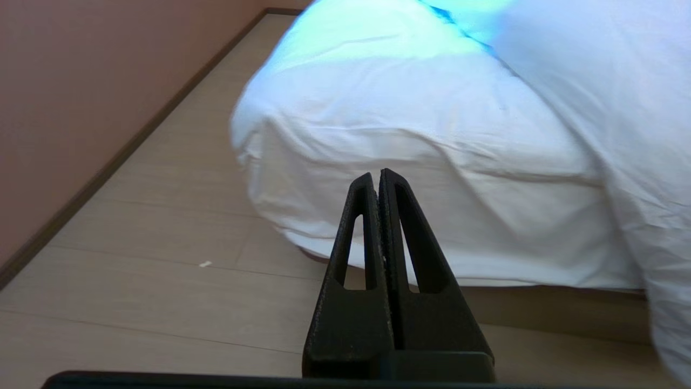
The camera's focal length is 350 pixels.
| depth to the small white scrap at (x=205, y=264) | 95.4 centimeters |
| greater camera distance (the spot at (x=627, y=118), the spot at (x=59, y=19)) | the spot at (x=59, y=19) |
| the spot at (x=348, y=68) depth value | 55.5 centimeters |
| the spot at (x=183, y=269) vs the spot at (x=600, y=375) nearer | the spot at (x=600, y=375) |
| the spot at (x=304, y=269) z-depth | 94.6 centimeters |
